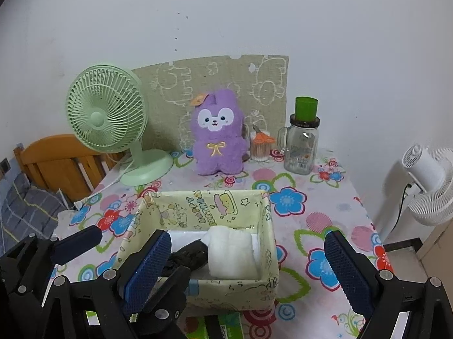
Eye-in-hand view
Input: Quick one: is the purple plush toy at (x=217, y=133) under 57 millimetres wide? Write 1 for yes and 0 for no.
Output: 0
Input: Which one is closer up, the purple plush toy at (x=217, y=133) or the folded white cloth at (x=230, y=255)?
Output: the folded white cloth
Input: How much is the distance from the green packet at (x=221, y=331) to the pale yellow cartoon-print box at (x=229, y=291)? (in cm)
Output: around 7.5 centimetres
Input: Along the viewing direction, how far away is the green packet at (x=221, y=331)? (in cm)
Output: around 19.0 centimetres
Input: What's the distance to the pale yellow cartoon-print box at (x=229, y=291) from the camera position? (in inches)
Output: around 7.1 inches
